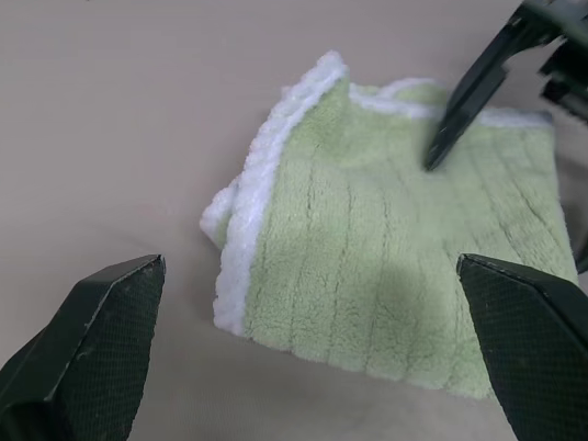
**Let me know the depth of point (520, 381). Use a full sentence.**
The depth of point (520, 381) is 79 mm.

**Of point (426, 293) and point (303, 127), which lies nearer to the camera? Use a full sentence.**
Between point (426, 293) and point (303, 127), the lens is nearest to point (426, 293).

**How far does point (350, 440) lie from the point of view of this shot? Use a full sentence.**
In this image, the depth of point (350, 440) is roughly 142 mm.

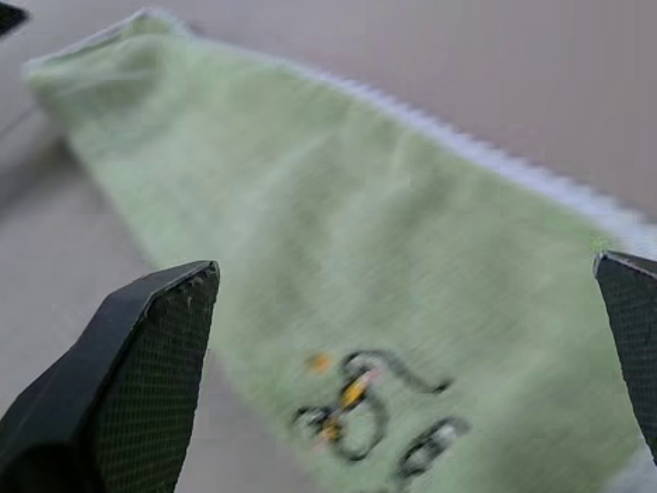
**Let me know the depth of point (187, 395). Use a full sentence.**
The depth of point (187, 395) is 86 mm.

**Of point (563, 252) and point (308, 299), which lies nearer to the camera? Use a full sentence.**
Between point (563, 252) and point (308, 299), the lens is nearest to point (563, 252).

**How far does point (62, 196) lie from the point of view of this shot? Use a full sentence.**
In this image, the depth of point (62, 196) is roughly 322 mm.

